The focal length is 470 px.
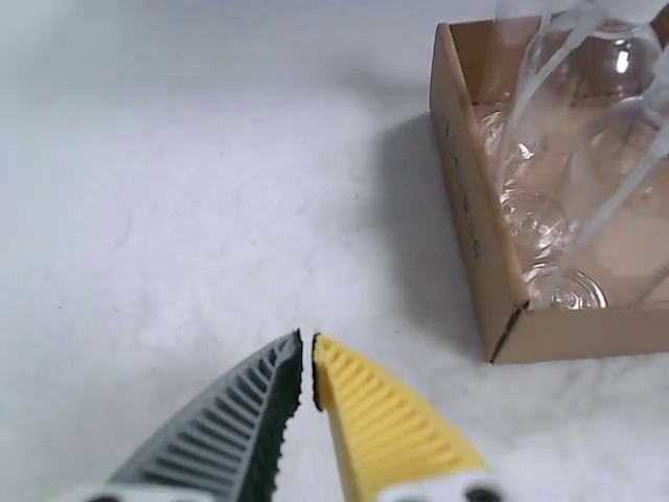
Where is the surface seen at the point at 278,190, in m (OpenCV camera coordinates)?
(-0.034, -0.037, 0.281)

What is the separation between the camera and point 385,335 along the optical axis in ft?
0.741

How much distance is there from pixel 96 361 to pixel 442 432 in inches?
7.67

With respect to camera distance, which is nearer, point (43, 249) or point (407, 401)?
point (407, 401)

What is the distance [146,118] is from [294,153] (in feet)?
0.375

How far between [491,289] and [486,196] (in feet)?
0.133

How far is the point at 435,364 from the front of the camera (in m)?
0.219

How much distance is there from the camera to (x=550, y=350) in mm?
209

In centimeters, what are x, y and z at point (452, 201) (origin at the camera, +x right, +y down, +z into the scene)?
(6.4, -2.8, 26.2)

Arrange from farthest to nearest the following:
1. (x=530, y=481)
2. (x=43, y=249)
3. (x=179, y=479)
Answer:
(x=43, y=249) → (x=530, y=481) → (x=179, y=479)

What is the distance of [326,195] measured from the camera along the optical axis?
275 millimetres

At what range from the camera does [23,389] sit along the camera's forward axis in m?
0.228

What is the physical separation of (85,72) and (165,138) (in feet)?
0.369

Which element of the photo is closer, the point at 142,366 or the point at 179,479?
the point at 179,479

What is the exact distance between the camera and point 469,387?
0.703ft

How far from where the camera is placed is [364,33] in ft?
1.170

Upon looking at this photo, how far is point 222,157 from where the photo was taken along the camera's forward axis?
302 millimetres

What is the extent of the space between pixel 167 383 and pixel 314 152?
15.9 centimetres

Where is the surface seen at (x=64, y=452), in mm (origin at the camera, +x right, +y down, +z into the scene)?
(-121, 88, 209)

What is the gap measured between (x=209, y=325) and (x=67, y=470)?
8.4 centimetres

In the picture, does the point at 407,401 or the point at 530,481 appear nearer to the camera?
the point at 407,401

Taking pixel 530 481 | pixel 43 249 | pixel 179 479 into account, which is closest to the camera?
pixel 179 479

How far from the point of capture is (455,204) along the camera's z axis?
0.257 meters
